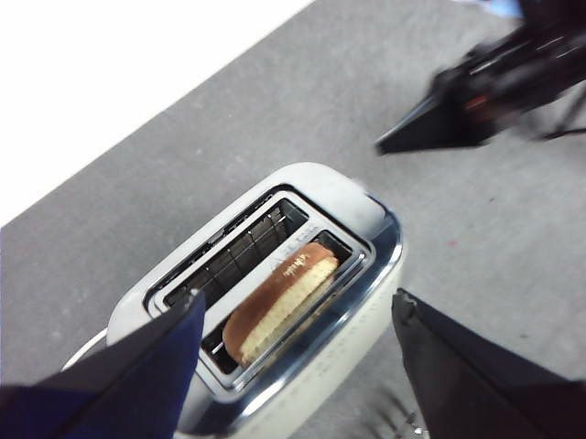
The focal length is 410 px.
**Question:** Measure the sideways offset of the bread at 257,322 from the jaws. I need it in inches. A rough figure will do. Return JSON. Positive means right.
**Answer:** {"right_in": -1}

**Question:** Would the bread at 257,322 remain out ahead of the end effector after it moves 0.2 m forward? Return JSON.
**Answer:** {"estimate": false}

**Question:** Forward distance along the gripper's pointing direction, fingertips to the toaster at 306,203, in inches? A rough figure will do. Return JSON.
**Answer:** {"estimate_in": 10}

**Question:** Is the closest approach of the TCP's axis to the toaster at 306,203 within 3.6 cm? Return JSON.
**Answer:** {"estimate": false}

